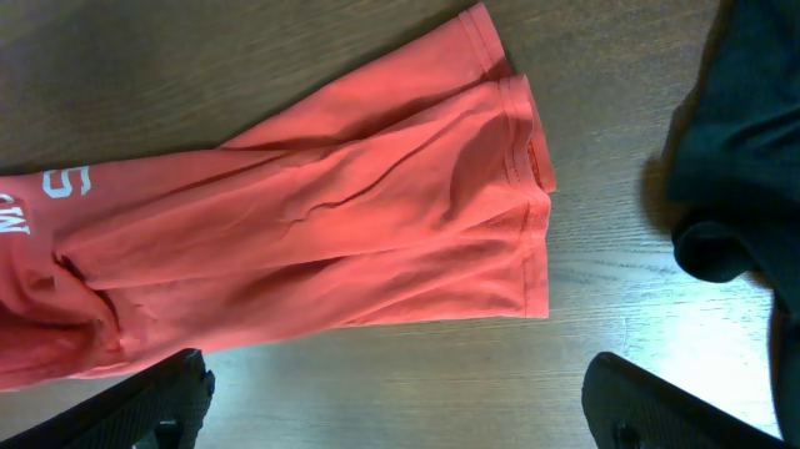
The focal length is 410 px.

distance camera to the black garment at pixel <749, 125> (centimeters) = 20.9
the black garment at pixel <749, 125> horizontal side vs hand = right
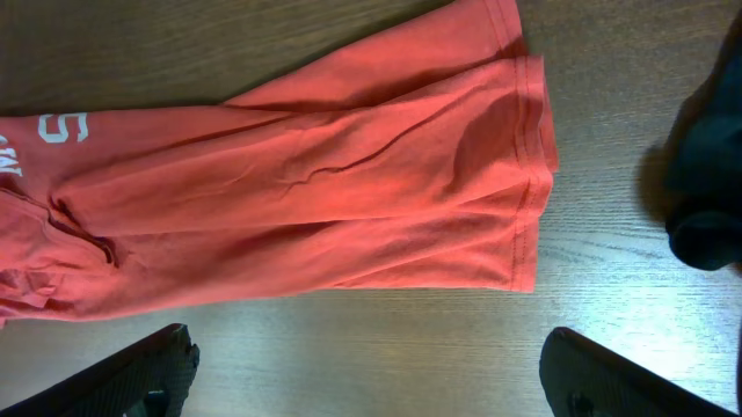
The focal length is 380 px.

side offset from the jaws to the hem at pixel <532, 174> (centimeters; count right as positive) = +9.3
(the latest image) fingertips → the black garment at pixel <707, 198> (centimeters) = 23.9
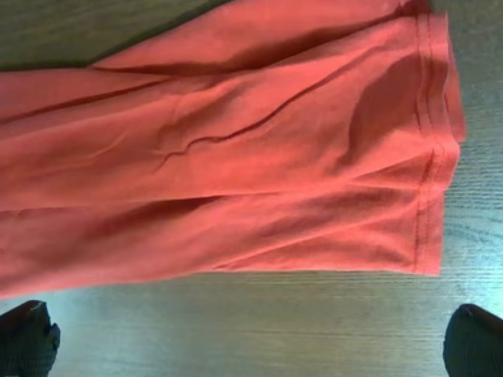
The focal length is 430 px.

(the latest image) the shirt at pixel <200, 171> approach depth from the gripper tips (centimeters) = 16.9
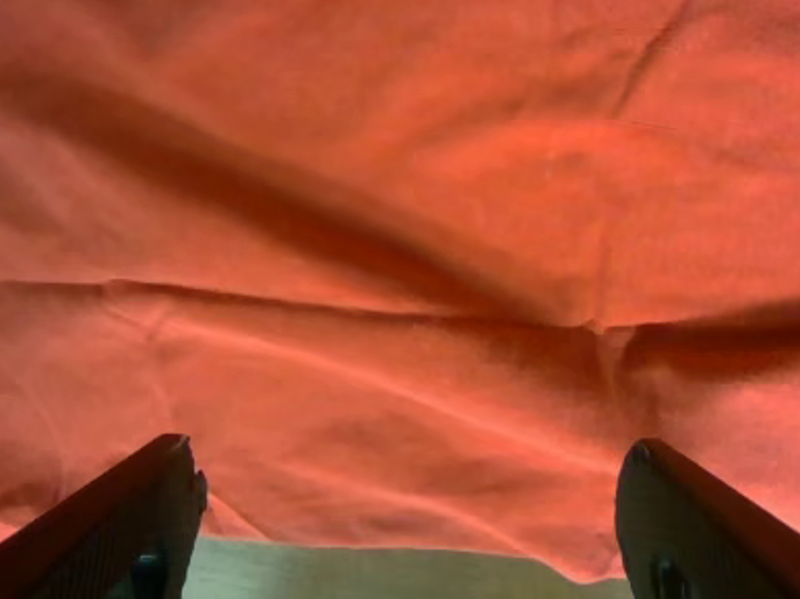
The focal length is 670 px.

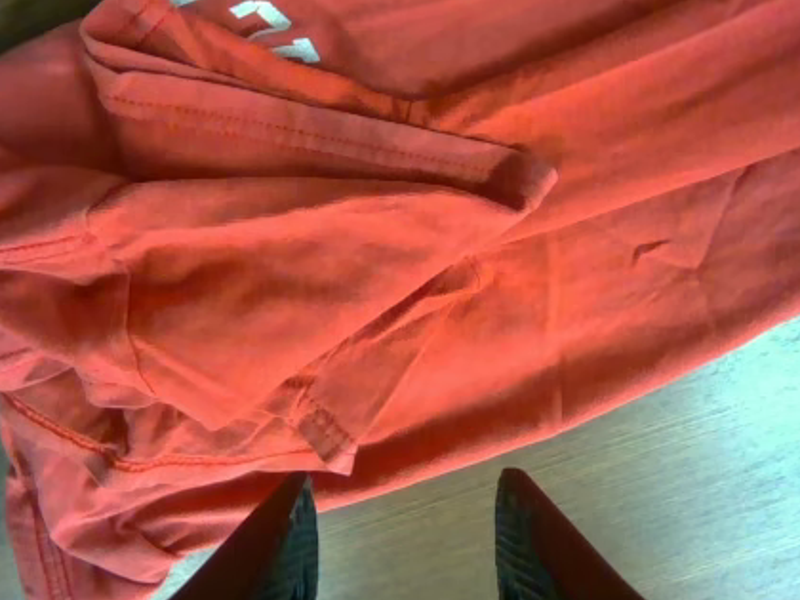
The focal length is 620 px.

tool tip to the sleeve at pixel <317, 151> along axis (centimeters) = 13.1
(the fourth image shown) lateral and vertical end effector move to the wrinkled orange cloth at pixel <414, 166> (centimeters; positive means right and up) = [+0.1, +0.3]
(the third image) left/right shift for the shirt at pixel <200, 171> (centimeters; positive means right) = -3.2
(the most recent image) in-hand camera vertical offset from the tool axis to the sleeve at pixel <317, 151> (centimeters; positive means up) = +2.1
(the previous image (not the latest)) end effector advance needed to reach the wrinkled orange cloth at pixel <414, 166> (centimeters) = 12.1
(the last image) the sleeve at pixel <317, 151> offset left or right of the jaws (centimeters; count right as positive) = -3.0
